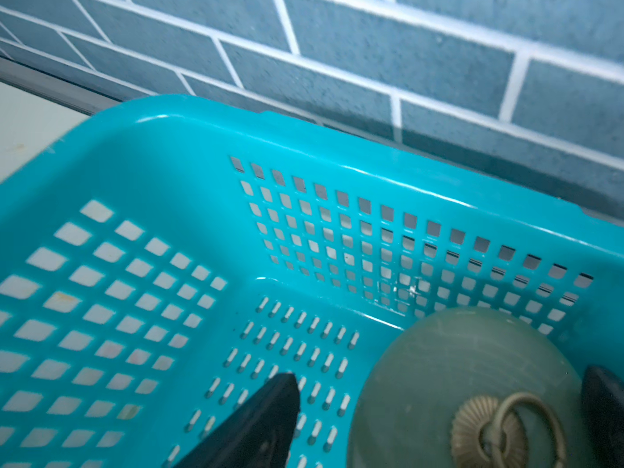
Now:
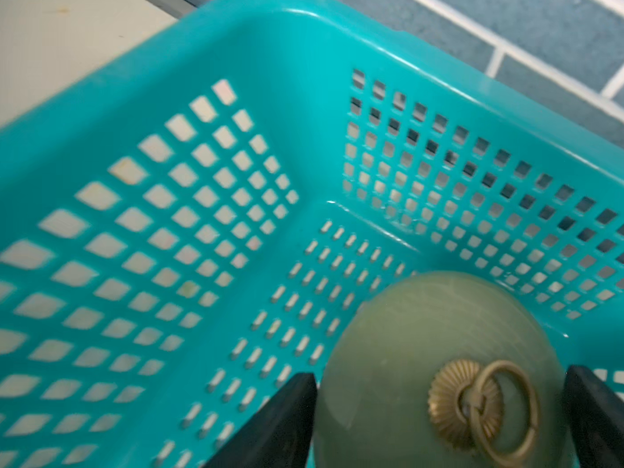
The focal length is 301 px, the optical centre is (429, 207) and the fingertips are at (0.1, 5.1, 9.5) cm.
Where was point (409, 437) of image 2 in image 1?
out of view
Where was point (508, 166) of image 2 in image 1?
[396, 218]
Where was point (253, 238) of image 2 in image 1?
[175, 336]
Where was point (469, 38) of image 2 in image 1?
[365, 92]
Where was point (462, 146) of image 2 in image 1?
[348, 207]
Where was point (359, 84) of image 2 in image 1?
[240, 169]
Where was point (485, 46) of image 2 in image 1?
[381, 96]
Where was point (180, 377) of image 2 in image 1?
out of view
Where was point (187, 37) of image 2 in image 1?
[36, 172]
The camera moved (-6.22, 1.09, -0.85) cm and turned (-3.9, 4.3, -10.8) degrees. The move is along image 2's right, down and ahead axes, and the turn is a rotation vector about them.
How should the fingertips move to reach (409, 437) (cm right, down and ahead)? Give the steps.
In image 1: out of view, so can't triangulate
Depth ≈ 7.4 cm
Right of the camera ≈ -0.5 cm
Down from the camera ≈ 5.3 cm
From the fingertips = (right, down, depth) - fingertips = (-0.5, 5.3, 7.4) - (0.1, 5.1, 9.5) = (-0.6, 0.2, -2.1) cm
Is that point where the fingertips would close? yes
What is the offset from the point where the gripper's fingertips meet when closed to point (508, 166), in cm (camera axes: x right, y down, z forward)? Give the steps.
In image 1: (396, 218)
Lens distortion: small
Without the rotation = (396, 218) rotated by (3.9, -4.3, 10.8) degrees = (373, 189)
Disparity in x = 373 - 508 = -135 px
Pixels from centre = 373 - 429 = -56 px
Depth = (focal length · move right - pixels from centre · move ahead) / disparity = (301 · (-6.22) - (-56) · (-0.85)) / (-135) = (-1872.22 - 47.6) / (-135) = -1919.82 / (-135) = 14.2 cm
Right of the camera = (x - centre x) · depth / focal length = (508 - 429) · 14.2 / 301 = 3.7 cm
Down from the camera = (y - centre y) · depth / focal length = (166 - 207) · 14.2 / 301 = -1.9 cm
From the fingertips = (right, down, depth) - fingertips = (3.7, -1.9, 14.2) - (0.1, 5.1, 9.5) = (3.6, -7.0, 4.7) cm
Is that point where the fingertips would close? no
